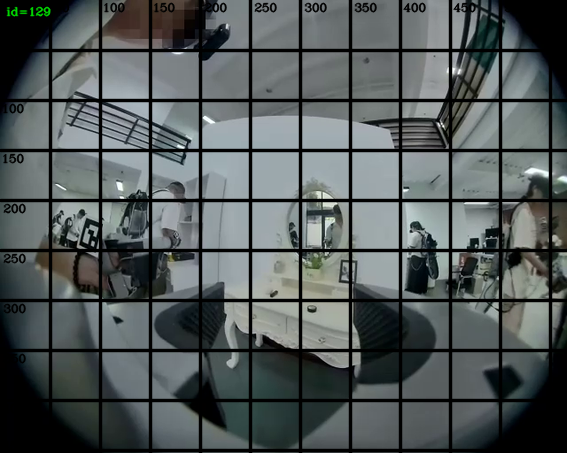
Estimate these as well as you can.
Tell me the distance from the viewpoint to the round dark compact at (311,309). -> 0.626 meters
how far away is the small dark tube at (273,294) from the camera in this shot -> 0.821 meters
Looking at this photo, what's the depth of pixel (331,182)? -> 1.017 meters
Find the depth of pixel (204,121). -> 3.810 meters
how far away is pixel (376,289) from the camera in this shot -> 0.065 meters
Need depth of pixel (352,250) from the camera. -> 0.872 meters
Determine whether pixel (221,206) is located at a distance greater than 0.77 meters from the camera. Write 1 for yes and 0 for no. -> 1
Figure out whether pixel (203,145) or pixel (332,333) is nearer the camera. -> Pixel (332,333)
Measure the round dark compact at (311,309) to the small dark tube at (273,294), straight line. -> 0.290 meters
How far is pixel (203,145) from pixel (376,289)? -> 3.407 meters
